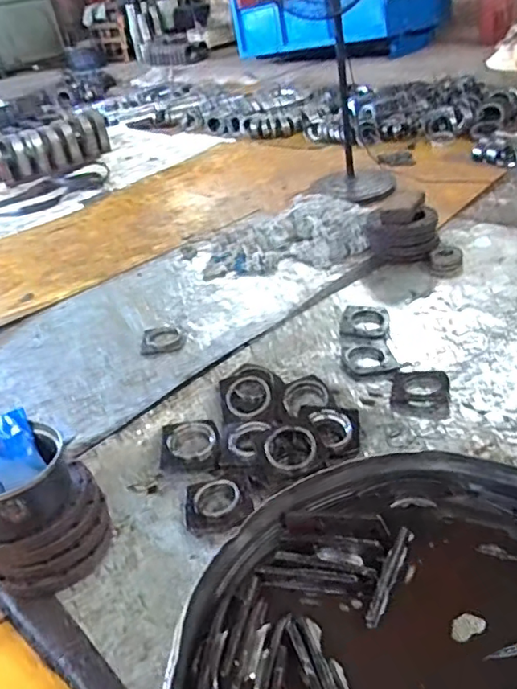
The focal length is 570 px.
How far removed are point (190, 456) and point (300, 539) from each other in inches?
28.73

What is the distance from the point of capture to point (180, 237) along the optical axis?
2.848 meters

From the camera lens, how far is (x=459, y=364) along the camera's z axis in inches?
63.81

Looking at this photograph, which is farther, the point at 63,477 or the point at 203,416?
the point at 203,416

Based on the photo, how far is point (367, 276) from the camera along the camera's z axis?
2161 mm

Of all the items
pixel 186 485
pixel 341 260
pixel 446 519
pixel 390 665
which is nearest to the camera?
pixel 390 665

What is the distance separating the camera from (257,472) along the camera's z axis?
4.441ft

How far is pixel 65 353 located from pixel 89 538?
0.925m

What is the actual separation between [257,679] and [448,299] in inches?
64.41

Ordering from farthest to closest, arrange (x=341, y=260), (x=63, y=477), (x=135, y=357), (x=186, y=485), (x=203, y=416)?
(x=341, y=260), (x=135, y=357), (x=203, y=416), (x=186, y=485), (x=63, y=477)

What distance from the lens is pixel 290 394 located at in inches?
62.09

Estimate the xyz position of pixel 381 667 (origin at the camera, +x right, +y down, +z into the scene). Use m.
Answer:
(0.137, 0.361, 0.620)

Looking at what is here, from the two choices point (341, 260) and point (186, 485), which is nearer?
point (186, 485)

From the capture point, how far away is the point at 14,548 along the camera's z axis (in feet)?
3.574

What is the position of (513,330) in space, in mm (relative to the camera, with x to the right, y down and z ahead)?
(805, -43, 1773)

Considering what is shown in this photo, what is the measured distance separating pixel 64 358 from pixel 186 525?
927 millimetres

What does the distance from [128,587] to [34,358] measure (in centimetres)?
107.4

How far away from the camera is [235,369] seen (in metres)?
1.677

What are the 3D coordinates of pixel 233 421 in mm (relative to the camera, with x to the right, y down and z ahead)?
(-67, 211, 1546)

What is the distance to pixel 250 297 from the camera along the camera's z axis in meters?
2.200

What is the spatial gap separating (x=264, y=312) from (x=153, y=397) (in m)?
0.596

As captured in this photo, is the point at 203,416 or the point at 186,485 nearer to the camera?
the point at 186,485

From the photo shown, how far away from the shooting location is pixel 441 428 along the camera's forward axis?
1403 mm
